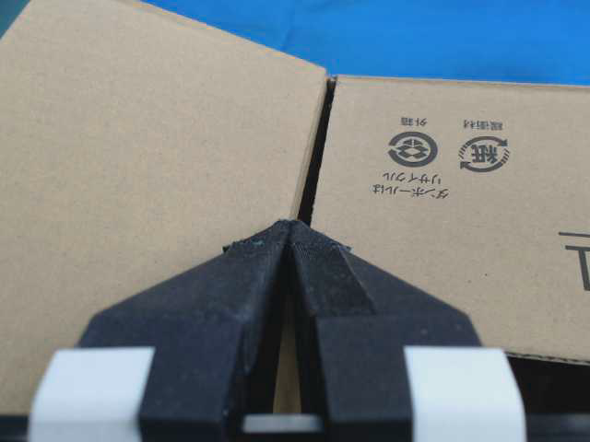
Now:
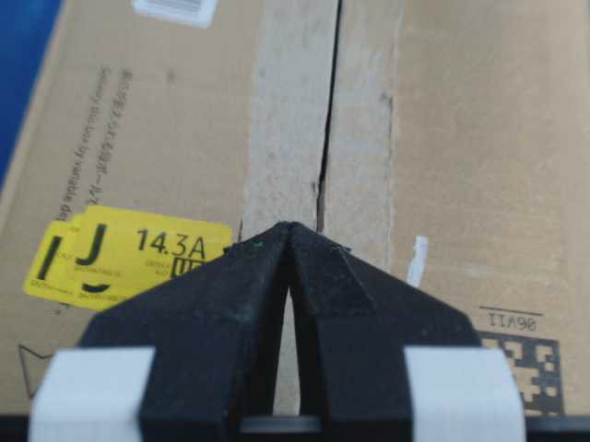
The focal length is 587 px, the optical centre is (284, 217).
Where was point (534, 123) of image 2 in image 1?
out of view
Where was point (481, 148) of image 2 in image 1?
out of view
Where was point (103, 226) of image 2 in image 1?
out of view
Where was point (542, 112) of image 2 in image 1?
out of view
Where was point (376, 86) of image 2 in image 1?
out of view
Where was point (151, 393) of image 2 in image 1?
on the gripper
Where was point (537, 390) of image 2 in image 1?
out of view
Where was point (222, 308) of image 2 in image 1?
on the gripper
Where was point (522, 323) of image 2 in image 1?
out of view
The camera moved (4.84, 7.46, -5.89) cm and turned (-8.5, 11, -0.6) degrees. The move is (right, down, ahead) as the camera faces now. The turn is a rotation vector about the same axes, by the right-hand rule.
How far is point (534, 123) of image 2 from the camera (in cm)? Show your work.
Match in image 1: out of view, so can't triangulate
Estimated depth ~ 22.0 cm
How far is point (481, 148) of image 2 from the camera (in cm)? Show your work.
Match in image 1: out of view, so can't triangulate
Estimated depth ~ 21.3 cm
